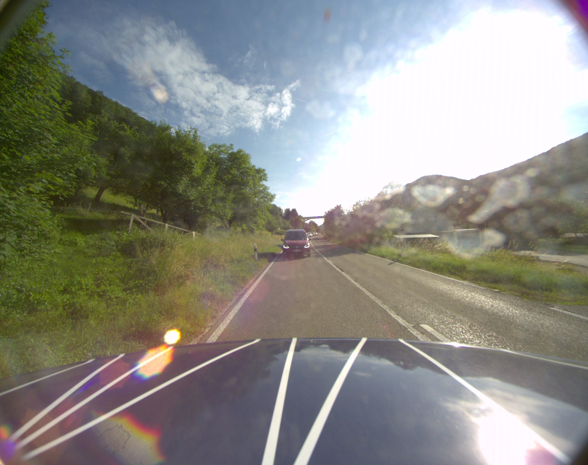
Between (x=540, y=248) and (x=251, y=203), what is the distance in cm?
3319

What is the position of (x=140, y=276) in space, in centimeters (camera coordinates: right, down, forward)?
(-490, 131, 652)

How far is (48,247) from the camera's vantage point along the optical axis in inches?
226

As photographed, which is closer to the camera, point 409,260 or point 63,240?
point 63,240

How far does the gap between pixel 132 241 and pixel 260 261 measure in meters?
5.80

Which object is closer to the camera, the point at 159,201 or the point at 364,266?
the point at 364,266

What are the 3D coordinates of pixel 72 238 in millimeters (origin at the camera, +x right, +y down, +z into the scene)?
(-8925, 132, 8271)

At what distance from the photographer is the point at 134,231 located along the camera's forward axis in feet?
33.5

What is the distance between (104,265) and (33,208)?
2174mm

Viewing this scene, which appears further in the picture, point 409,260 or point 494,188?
point 494,188

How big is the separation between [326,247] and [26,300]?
1934 cm

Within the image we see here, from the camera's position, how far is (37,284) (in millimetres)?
4817

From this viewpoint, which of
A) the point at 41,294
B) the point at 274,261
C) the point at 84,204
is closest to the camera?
the point at 41,294

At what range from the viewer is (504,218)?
33527mm

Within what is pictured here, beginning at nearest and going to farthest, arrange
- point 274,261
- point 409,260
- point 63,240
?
point 63,240 → point 409,260 → point 274,261

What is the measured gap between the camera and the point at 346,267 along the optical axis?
923 cm

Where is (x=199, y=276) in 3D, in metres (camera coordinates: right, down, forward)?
(-3.23, 1.38, 6.93)

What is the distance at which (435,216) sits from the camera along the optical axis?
36.1 meters

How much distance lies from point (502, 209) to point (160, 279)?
4524cm

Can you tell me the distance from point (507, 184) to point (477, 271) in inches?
1621

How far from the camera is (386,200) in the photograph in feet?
77.5

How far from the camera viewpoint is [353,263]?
10.1 m

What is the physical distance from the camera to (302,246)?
12.6m
